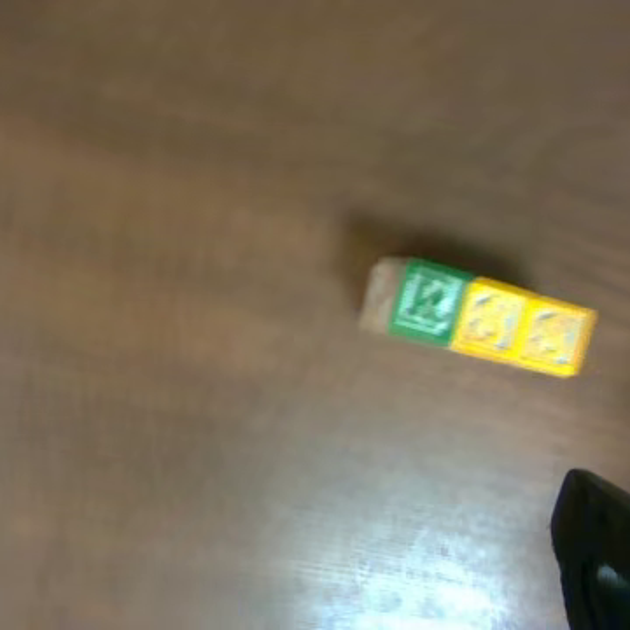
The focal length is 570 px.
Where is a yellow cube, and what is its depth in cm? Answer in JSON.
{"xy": [555, 333], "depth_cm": 24.7}
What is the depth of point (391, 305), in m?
0.239
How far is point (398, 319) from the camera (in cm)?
23.6
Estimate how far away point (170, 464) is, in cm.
25.7
